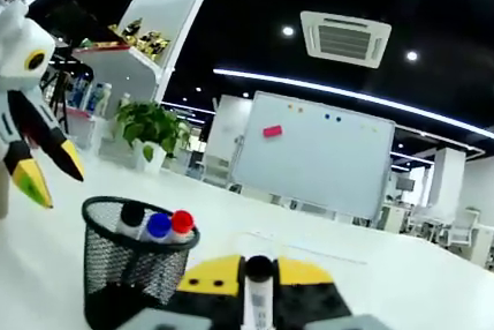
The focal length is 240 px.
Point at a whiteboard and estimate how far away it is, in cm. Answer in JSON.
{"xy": [313, 151], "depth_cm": 138.6}
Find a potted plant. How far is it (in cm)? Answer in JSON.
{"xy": [152, 128], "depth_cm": 90.1}
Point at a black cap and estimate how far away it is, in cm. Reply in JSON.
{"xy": [259, 267], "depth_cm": 11.3}
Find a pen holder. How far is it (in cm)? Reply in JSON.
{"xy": [127, 267], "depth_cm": 11.0}
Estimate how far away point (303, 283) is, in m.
0.078
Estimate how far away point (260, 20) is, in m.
3.092
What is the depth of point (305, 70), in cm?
415.9
